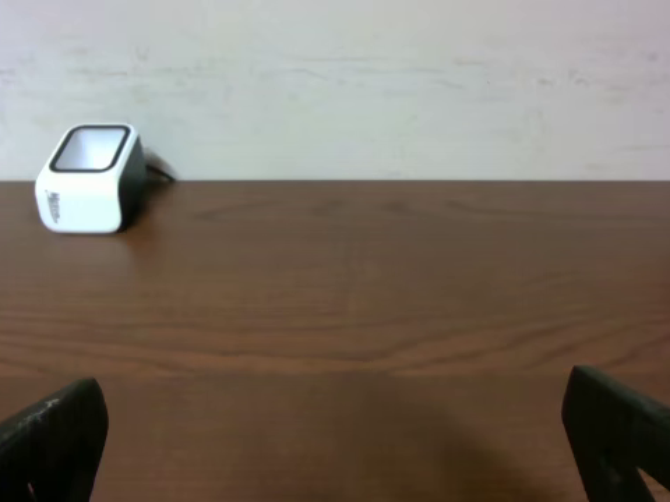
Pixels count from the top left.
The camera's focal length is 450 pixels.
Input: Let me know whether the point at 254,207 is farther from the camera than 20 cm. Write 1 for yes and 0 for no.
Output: 1
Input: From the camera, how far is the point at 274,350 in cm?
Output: 33.5 cm
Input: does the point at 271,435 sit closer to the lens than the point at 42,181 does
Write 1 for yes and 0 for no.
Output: 1
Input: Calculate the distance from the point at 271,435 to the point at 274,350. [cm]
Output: 7.3 cm
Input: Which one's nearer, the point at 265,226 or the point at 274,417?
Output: the point at 274,417
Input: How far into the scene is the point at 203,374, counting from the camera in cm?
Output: 31.4 cm
